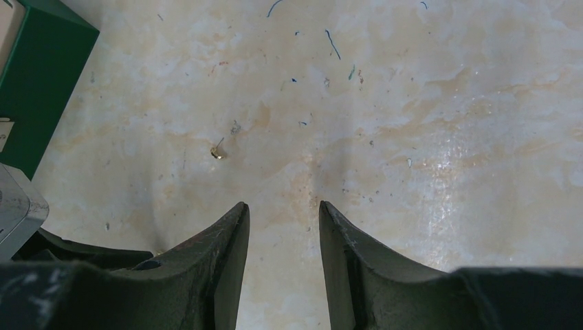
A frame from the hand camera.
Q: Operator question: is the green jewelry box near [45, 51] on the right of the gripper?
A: no
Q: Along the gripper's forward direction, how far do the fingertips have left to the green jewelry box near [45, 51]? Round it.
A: ~15 cm
